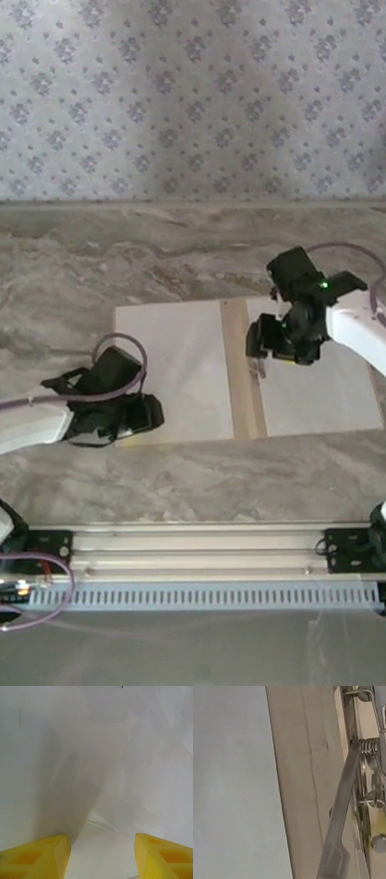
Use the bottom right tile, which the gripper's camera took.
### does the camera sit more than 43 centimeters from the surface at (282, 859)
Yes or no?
No.

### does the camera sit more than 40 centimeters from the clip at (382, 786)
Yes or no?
No.

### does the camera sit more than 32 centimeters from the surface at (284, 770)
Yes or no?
No.

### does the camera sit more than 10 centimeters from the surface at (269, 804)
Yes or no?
Yes.

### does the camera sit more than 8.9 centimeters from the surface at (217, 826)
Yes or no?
Yes.

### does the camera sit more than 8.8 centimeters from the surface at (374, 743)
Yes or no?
Yes.

